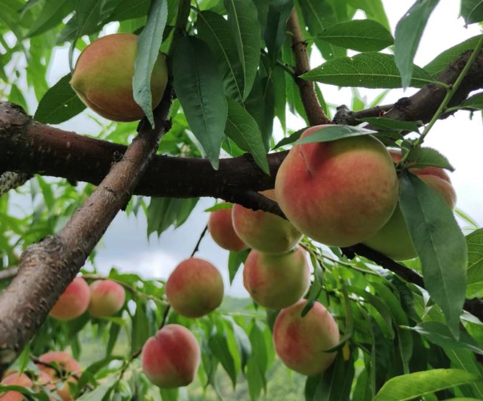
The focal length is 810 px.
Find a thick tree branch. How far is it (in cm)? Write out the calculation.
Pixel: (302, 69)
Edge pixels: (293, 9), (317, 124)
Size in pixels = sqrt((317 - 293)**2 + (124 - 9)**2) = 117 px
True size ~ 10.1 cm
Depth = focal length * true size / size in pixels = 810 * 10.1 / 117 = 69.9 cm
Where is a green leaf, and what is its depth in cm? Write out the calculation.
Pixel: (436, 245)
Edge pixels: (412, 174), (457, 337)
Size in pixels = sqrt((457 - 412)**2 + (337 - 174)**2) = 169 px
True size ~ 9.5 cm
Depth = focal length * true size / size in pixels = 810 * 9.5 / 169 = 45.5 cm
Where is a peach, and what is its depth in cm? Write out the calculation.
Pixel: (338, 188)
Edge pixels: (275, 188), (397, 188)
Size in pixels = 397 - 275 = 122 px
True size ~ 7.4 cm
Depth = focal length * true size / size in pixels = 810 * 7.4 / 122 = 49.1 cm
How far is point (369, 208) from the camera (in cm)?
47.8
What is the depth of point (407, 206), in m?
0.477
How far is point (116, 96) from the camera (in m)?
0.547
